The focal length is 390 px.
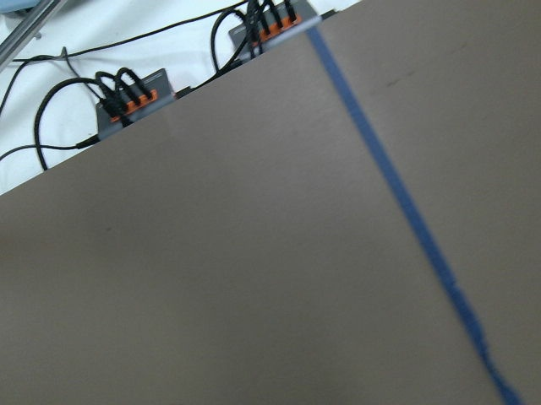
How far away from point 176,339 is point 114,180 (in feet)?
0.464

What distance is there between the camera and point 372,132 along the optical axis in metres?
0.295

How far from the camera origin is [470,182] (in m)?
0.272

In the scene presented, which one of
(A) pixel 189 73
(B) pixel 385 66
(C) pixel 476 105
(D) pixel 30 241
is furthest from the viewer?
(A) pixel 189 73

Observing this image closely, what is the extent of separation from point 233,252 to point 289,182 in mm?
68

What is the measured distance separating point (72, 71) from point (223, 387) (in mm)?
438

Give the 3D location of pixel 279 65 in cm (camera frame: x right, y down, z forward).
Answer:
(0.7, -11.3, 32.5)

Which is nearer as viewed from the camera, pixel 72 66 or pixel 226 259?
pixel 226 259

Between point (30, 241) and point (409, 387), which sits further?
point (30, 241)

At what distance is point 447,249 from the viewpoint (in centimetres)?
26.4

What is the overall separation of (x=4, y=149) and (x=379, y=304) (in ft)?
1.616

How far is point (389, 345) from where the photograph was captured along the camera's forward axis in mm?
257

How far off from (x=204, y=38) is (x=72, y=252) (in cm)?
28.9

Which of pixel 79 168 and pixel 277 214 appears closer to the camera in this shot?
pixel 277 214

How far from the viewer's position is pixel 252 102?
12.66 inches

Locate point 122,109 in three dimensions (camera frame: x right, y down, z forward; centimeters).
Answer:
(-15.5, -9.6, 40.7)

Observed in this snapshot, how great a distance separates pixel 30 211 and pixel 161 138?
0.433 ft

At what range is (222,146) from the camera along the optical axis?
31.7 centimetres

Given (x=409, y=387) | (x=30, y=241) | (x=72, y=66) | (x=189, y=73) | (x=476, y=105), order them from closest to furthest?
(x=409, y=387)
(x=476, y=105)
(x=30, y=241)
(x=189, y=73)
(x=72, y=66)

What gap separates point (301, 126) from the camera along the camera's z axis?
308mm

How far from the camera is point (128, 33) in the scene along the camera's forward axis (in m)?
0.492

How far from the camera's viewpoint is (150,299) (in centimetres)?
29.7

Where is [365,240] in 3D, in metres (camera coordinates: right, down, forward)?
(0.066, 0.027, 0.276)
